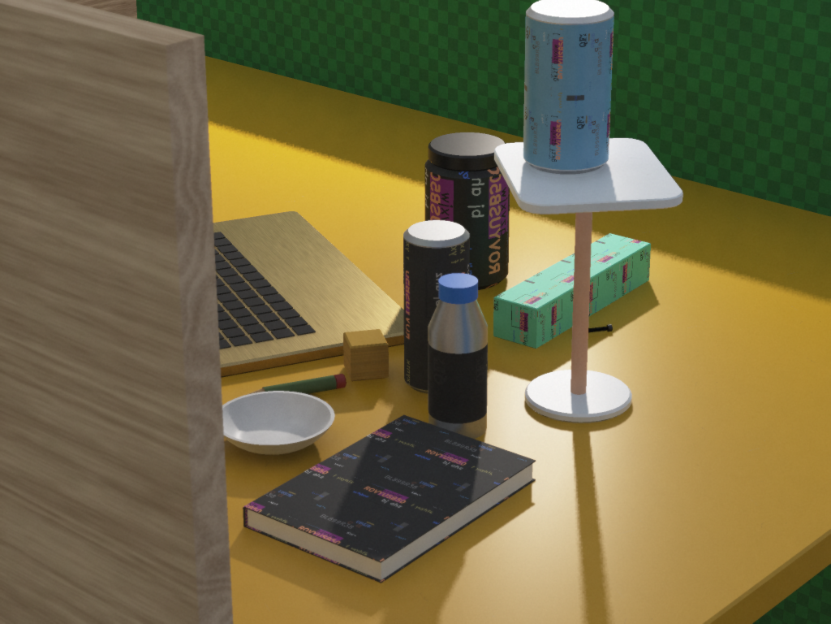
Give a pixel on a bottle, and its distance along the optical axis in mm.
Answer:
[458, 358], 1440 mm

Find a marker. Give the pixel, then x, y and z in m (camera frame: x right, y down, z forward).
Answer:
(309, 385), at (-0.086, 0.060, 1.539)

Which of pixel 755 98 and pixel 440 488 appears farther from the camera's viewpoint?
pixel 755 98

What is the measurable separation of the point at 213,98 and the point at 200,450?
5.051 feet

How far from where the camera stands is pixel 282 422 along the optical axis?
58.60 inches

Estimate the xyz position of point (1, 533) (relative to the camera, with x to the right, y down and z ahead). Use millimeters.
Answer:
(-202, 108, 924)

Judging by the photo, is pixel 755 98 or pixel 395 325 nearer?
pixel 395 325

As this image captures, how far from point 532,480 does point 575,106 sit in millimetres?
280

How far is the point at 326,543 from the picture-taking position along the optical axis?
1.30m

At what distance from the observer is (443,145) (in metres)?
1.72

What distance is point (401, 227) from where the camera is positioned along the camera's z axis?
6.225ft

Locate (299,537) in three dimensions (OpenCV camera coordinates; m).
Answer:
(-0.080, 0.156, 1.316)

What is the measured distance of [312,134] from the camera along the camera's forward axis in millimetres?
2174

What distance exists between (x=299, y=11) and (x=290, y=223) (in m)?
0.54

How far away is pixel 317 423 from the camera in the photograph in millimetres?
1475

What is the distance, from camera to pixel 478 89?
2.18 m

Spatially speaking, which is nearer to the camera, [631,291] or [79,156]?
[79,156]

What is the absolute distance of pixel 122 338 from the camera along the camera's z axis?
0.81 meters

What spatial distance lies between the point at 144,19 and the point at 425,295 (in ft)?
3.81
